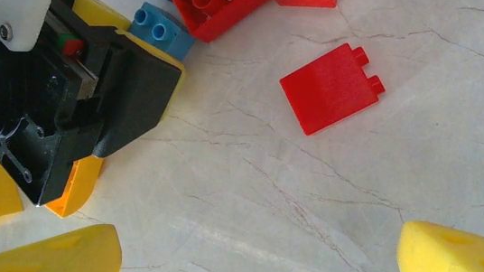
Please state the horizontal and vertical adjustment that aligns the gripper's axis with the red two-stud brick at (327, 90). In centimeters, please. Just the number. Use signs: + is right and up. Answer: +3.4, +0.5
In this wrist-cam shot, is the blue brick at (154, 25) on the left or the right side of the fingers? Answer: left
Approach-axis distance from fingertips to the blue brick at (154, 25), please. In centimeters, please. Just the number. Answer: 13.0
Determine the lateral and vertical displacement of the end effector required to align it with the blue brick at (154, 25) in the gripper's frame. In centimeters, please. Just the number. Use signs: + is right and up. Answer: -5.7, +2.6
